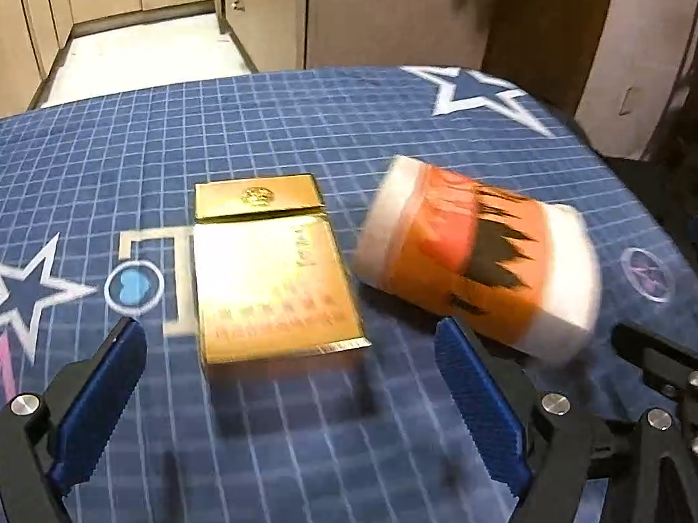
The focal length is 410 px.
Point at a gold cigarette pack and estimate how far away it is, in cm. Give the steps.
Location: (276, 305)
Opposite edges: (197, 282), (345, 270)
Span in the image = √((345 - 197)² + (282 - 270)²) = 148 px
Real span ≈ 5.3 cm
Distance = focal length × real span / span in the image = 410 × 5.3 / 148 = 14.7 cm
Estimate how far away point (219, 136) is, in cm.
24.9
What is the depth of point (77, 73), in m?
1.537
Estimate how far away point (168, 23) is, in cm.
196.7
